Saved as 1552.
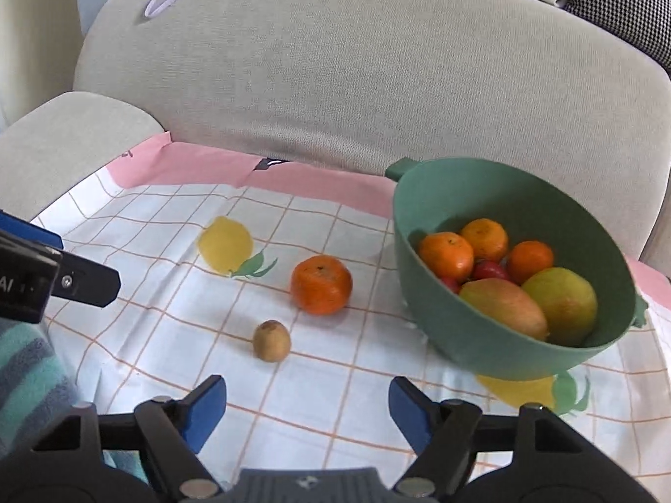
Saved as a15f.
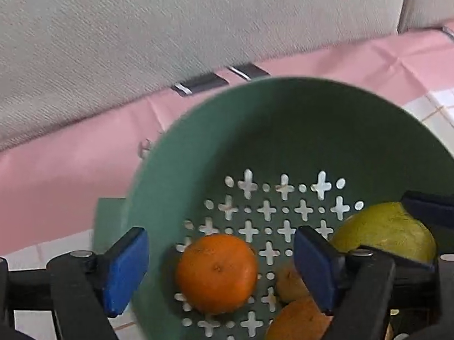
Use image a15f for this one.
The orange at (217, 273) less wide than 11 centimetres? Yes
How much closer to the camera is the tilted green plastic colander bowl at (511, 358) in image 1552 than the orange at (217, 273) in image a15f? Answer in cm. 3.5 centimetres
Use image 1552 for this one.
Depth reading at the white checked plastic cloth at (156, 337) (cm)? 25.7 centimetres
